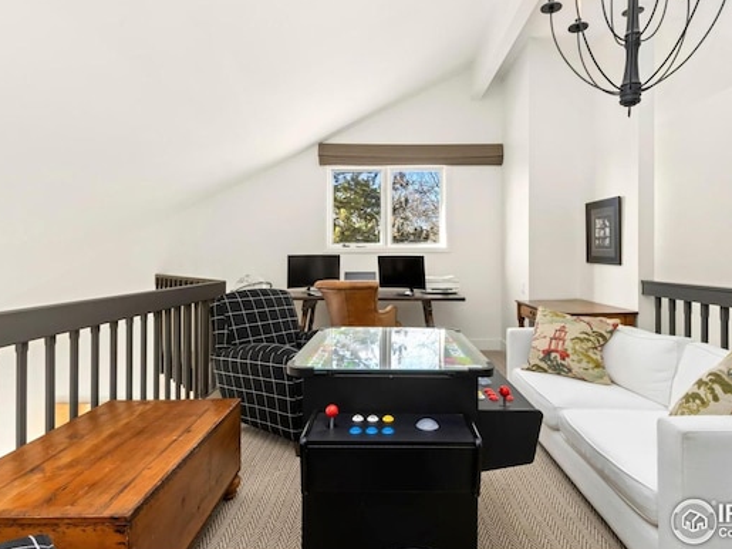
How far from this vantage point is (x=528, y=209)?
13.6 ft

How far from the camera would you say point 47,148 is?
243 centimetres

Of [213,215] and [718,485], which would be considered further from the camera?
[213,215]

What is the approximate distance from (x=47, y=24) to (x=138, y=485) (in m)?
1.74

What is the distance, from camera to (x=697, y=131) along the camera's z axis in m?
3.34

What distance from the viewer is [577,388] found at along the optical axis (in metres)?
2.38

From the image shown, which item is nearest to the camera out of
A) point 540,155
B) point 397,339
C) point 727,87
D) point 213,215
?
point 397,339

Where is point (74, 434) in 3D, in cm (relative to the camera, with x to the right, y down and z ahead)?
(-107, 59, 173)

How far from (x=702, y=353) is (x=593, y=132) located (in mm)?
2699

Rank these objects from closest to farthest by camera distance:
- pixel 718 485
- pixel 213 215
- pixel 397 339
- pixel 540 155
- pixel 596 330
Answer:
pixel 718 485 → pixel 397 339 → pixel 596 330 → pixel 540 155 → pixel 213 215

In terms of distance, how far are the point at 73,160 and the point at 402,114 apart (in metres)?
3.43

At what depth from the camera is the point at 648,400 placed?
7.39ft

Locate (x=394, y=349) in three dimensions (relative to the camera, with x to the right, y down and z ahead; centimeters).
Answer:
(12, 30, 181)

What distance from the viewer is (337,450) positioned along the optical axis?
131 centimetres

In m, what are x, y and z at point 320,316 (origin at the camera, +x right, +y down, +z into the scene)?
(-0.51, 0.48, 5.21)

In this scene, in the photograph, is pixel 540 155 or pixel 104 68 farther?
pixel 540 155

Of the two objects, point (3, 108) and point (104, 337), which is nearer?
point (3, 108)

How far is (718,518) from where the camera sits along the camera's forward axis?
1.20 metres

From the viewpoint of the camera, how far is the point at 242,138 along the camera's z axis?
12.6 ft

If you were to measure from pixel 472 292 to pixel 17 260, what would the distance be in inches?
160

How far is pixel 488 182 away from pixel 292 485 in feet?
13.1

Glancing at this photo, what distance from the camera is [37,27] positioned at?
1.79 m

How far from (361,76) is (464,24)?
3.22 feet
